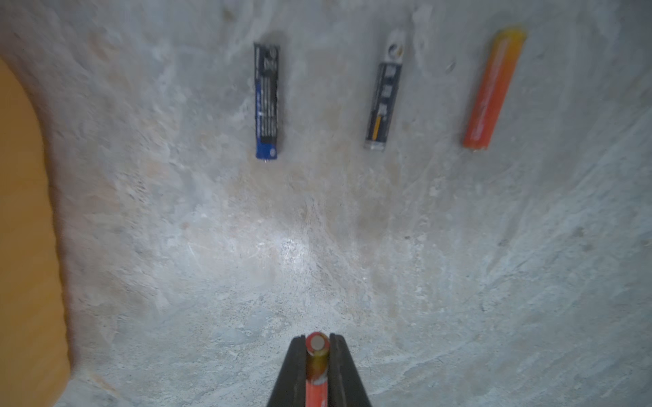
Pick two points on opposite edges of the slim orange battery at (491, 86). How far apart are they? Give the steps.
Real size ~ 1.1 cm
Opposite edges: (481, 83), (506, 92)
Size in pixels = sqrt((506 - 481)**2 + (92 - 83)**2) = 27 px
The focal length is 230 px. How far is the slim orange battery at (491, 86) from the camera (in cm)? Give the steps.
Depth = focal length * real size / size in pixels = 230 * 1.1 / 27 = 9.4 cm
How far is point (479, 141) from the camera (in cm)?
10.5
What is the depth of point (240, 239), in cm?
13.2
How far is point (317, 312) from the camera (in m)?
0.152
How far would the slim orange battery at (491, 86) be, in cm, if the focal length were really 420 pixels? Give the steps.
Depth = focal length * real size / size in pixels = 420 * 1.1 / 27 = 17.1 cm
